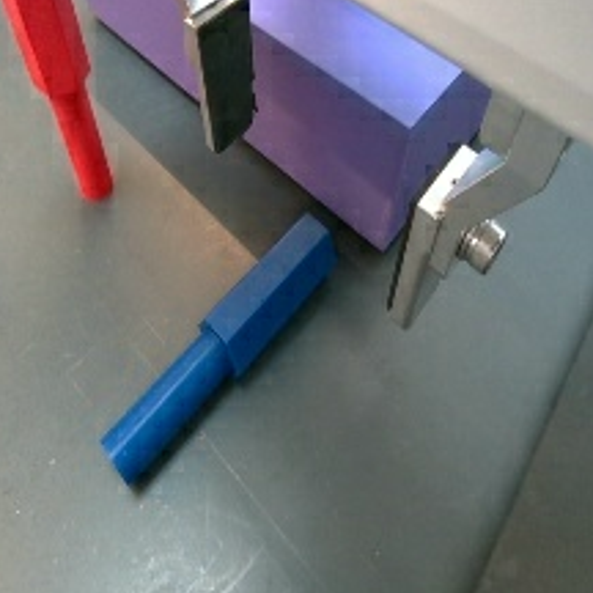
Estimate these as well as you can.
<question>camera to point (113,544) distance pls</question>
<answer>5.3 inches</answer>
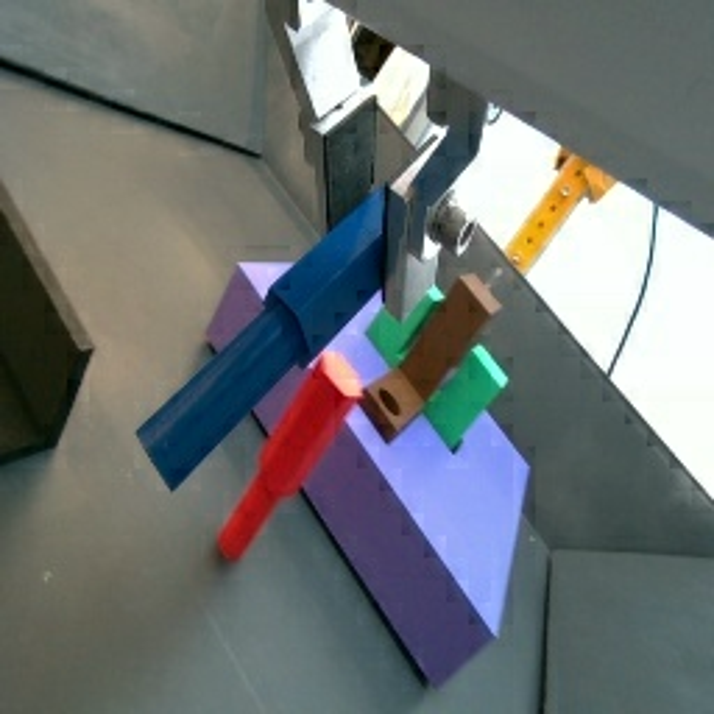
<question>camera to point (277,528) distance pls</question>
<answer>10.1 inches</answer>
